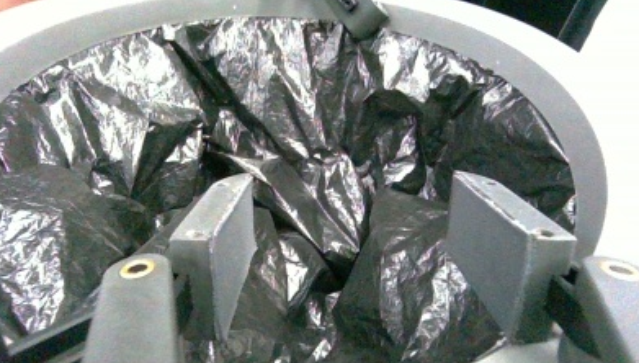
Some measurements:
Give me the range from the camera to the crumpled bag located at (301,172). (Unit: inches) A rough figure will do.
roughly 10 inches
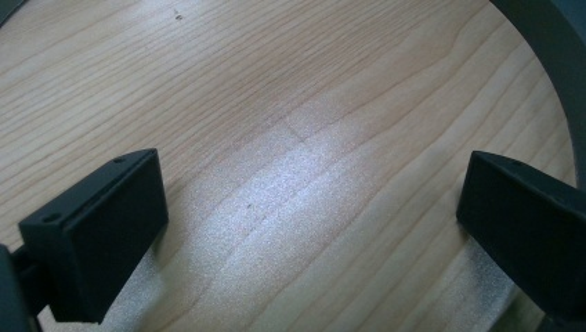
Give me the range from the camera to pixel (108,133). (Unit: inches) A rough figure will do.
roughly 4 inches
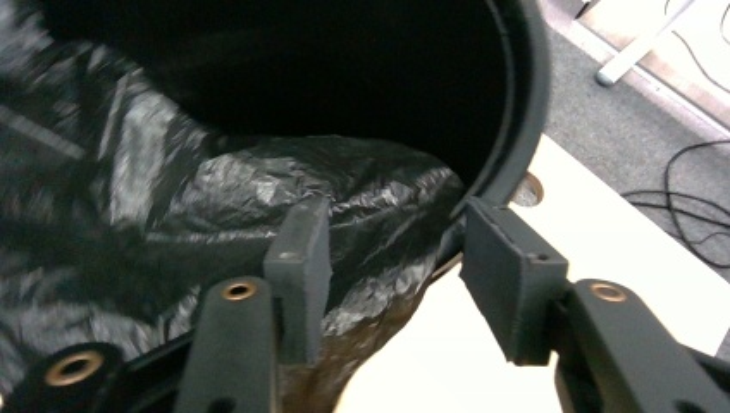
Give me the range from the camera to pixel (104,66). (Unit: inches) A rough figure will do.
roughly 9 inches
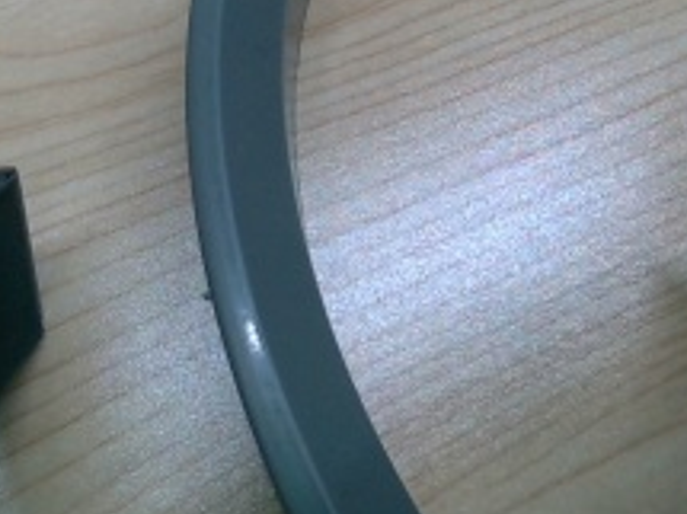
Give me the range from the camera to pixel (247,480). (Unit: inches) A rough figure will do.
roughly 4 inches
